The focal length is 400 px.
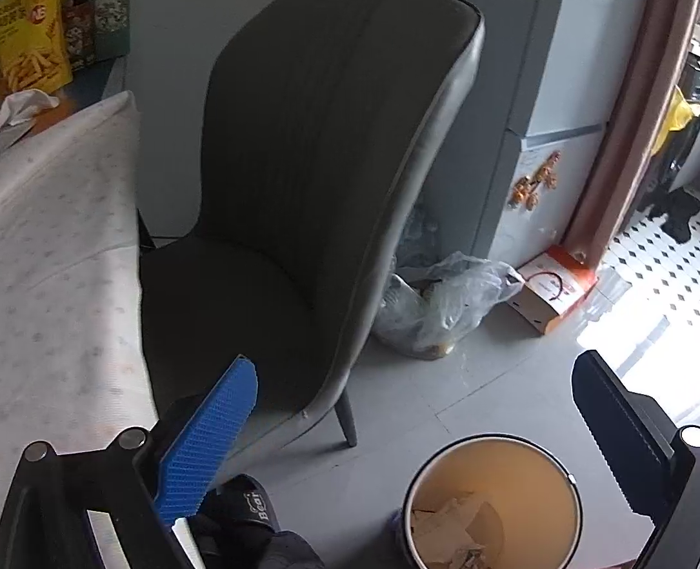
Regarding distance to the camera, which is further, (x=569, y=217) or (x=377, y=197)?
(x=569, y=217)

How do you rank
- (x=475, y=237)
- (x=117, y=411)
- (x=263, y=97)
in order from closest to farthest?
(x=117, y=411), (x=263, y=97), (x=475, y=237)

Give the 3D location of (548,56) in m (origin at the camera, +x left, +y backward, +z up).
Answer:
(-0.378, -0.613, 0.446)

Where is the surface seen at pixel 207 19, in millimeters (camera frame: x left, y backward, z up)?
(380, -772, 628)

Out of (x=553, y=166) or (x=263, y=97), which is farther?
(x=553, y=166)

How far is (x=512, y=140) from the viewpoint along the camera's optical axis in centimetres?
78.5

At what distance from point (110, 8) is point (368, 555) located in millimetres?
1284

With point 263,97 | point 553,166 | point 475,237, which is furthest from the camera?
point 475,237

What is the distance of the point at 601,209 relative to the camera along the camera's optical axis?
107.0 centimetres

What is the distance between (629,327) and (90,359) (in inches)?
56.88

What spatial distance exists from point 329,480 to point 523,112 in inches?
36.41

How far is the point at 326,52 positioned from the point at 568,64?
0.551m

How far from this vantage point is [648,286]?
1.254m

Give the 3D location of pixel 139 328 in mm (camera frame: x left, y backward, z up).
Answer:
(148, -248, -33)

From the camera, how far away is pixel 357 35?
432 millimetres

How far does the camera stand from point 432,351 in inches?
41.10

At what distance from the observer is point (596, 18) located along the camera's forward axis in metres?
0.591

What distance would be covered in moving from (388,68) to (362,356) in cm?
81.6

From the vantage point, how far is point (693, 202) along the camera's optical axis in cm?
167.9

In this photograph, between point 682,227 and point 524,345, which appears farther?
point 682,227

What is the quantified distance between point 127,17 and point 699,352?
2002 mm

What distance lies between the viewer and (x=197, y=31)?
78.1 centimetres

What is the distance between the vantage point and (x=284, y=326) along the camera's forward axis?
0.586 meters
